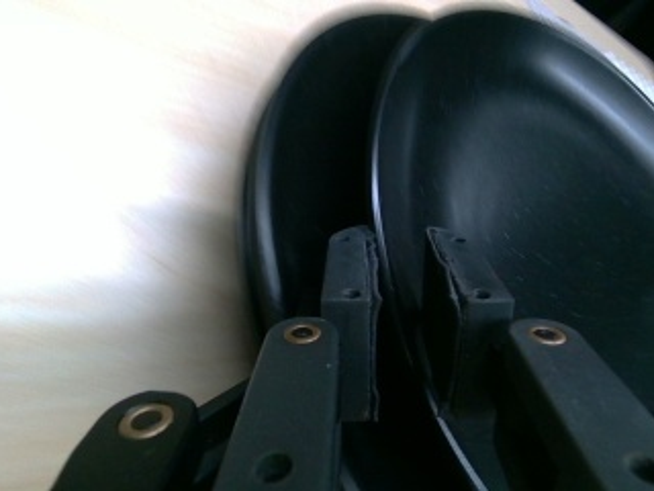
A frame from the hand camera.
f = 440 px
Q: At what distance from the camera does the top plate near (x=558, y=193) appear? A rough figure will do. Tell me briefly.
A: The top plate near (x=558, y=193) sits about 19cm away.
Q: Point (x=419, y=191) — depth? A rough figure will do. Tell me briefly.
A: Estimated at 15cm.
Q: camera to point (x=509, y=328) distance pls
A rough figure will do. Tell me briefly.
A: 7cm, roughly.
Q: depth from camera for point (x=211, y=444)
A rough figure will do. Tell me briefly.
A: 6cm from the camera.
